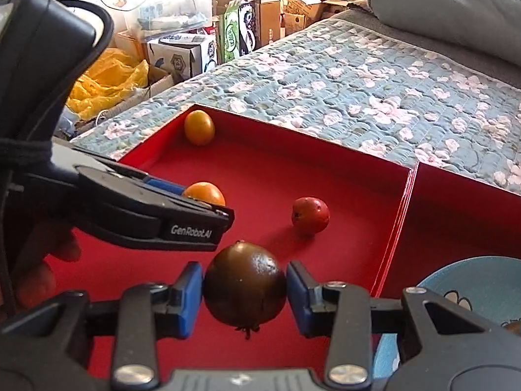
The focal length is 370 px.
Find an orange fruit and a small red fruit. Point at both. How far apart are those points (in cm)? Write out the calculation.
Orange fruit: at (199, 127), depth ≈ 37.0 cm
Small red fruit: at (311, 212), depth ≈ 27.5 cm
Offset across the image ≈ 12.4 cm
Depth offset = 37.0 - 27.5 = 9.5 cm
Distance = √(offset across the image² + depth offset²) = √(12.4² + 9.5²) = 15.6 cm
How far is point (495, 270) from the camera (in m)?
0.214
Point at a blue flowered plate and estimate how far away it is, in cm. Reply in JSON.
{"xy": [505, 289], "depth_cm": 21.0}
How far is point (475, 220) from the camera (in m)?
0.247
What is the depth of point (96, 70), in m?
1.136
